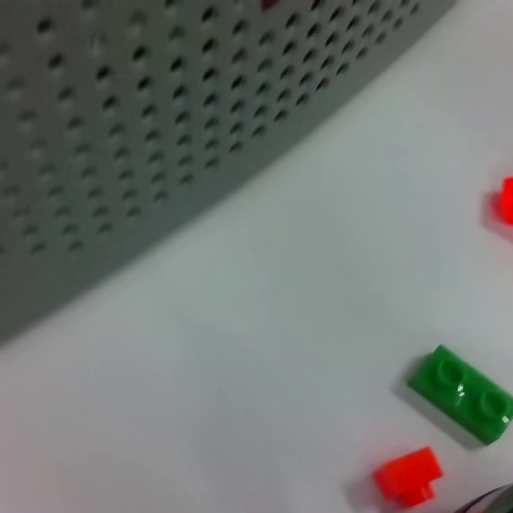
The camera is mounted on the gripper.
Estimate depth: the tiny red block. (Unit: centimetres) Digits only.
=> 21.6
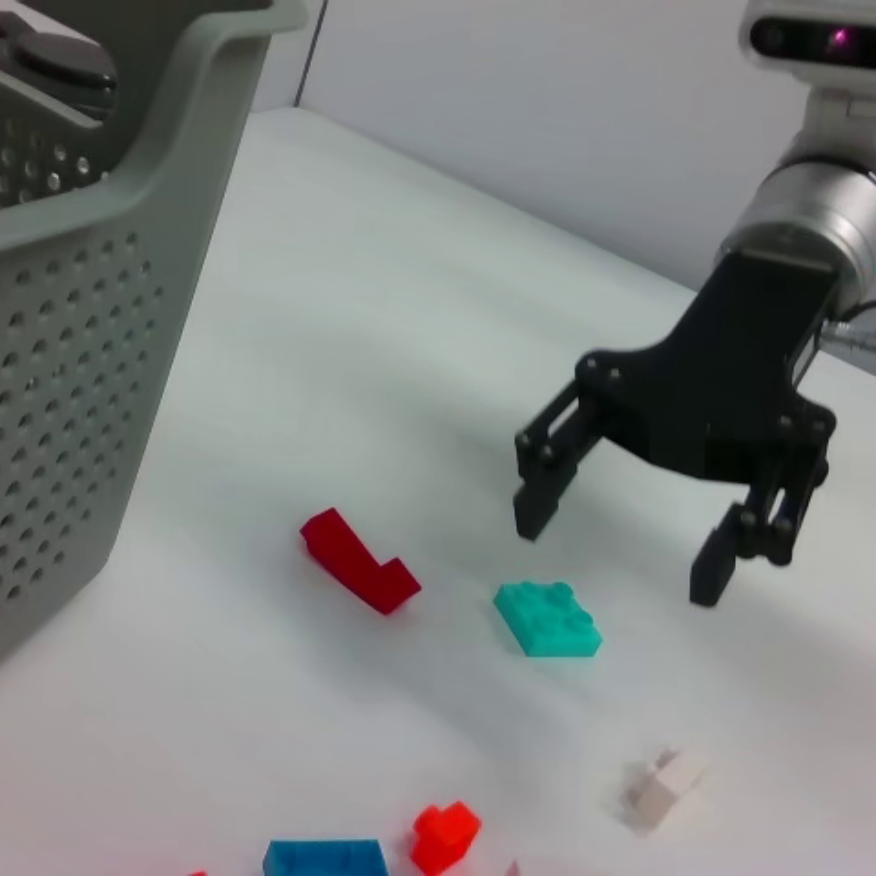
Estimate depth: the teal block near [550, 617]. (Unit: centimetres) Digits only.
=> 43.0
